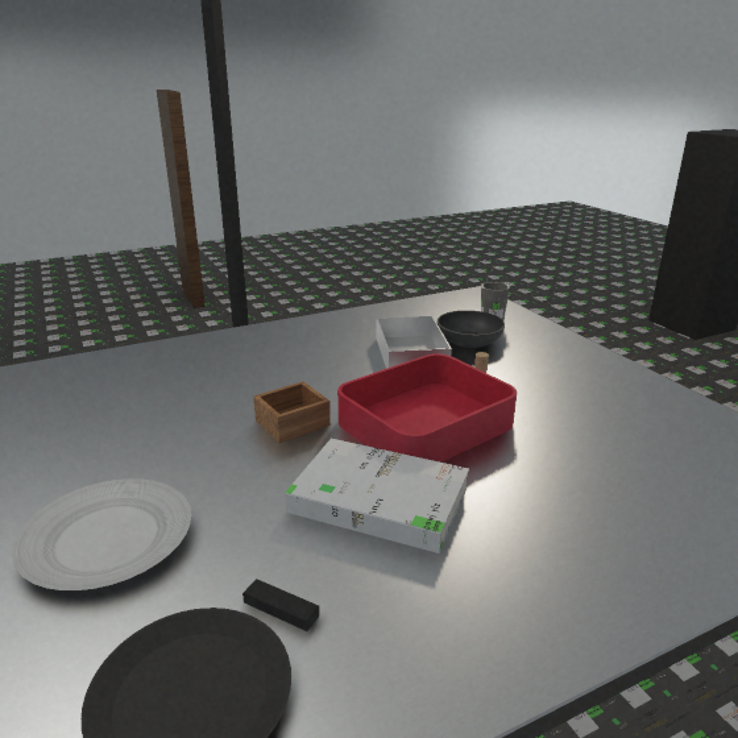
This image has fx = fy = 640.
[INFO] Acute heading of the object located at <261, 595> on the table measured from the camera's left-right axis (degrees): 28 degrees
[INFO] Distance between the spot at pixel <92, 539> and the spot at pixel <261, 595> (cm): 23.4 cm
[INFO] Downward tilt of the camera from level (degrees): 26 degrees
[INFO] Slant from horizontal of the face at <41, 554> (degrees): 20 degrees
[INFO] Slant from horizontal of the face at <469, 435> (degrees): 90 degrees
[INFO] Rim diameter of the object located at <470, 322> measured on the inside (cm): 12.7 cm
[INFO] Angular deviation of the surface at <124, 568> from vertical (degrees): 72 degrees
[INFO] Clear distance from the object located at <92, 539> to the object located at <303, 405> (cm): 17.8 cm
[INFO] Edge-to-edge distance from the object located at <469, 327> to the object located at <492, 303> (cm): 1.1 cm
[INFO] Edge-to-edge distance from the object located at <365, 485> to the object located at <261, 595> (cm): 12.5 cm
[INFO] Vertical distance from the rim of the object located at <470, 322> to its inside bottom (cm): 3.7 cm
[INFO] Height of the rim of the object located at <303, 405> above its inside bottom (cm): 3.6 cm
